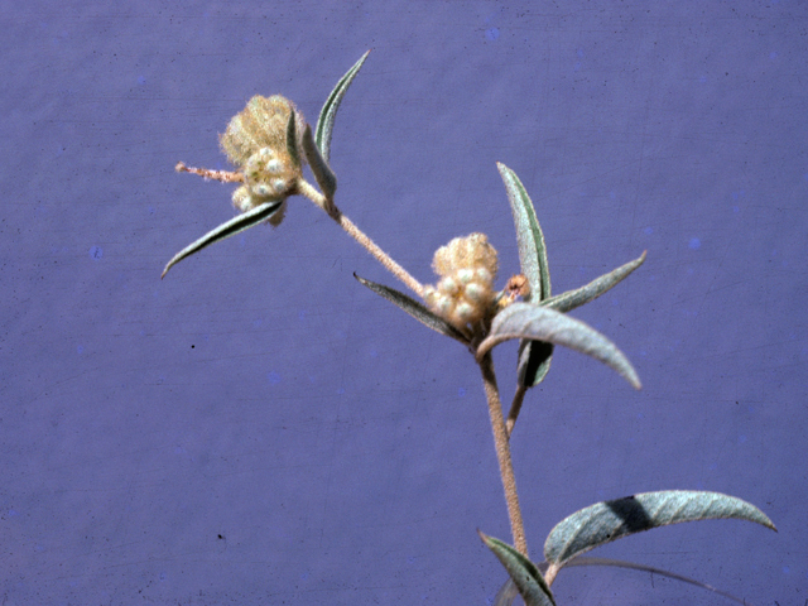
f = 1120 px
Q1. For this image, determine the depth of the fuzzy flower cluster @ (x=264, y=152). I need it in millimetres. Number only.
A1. 201

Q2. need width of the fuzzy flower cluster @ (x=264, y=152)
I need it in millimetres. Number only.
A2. 15

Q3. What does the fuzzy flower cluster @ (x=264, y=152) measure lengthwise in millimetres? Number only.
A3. 22

